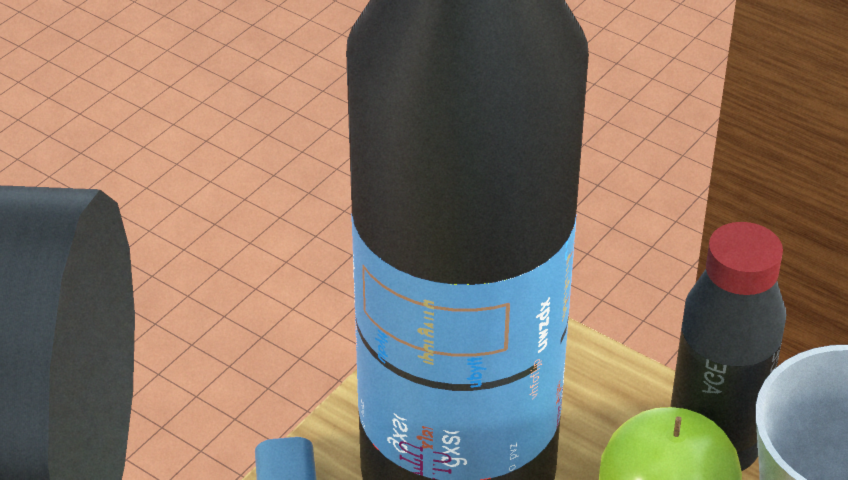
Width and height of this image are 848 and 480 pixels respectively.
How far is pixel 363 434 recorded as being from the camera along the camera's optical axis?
0.79m

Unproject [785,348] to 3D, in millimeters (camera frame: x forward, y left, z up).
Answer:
(1258, -248, -74)

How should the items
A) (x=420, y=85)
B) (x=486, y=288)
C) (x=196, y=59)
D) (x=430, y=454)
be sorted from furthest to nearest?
(x=196, y=59) > (x=430, y=454) > (x=486, y=288) > (x=420, y=85)

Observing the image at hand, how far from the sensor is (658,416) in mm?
774

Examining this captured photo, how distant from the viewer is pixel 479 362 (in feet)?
2.35

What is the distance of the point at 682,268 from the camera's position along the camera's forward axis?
88.91 inches

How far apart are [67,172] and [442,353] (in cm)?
174.4

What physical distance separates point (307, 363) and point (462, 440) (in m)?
1.40

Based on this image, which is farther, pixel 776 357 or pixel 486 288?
pixel 776 357

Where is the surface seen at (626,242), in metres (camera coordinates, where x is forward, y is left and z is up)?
(2.292, -0.253, -0.003)

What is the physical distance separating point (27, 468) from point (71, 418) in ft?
0.05

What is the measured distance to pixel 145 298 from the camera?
2.22 m

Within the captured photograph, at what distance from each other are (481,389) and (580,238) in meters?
1.58

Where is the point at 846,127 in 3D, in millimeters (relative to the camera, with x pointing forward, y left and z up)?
(1115, -257, 68)

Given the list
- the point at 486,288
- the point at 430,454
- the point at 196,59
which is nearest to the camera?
the point at 486,288

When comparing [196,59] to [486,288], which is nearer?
[486,288]

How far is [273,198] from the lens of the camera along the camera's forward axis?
235.1cm

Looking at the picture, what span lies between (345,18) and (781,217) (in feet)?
4.97

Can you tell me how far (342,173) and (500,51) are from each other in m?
1.76

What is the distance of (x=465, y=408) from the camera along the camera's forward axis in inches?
28.91

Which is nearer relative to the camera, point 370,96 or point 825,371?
point 370,96

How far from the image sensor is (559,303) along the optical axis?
2.376 ft

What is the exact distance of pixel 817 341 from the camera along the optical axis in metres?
1.24
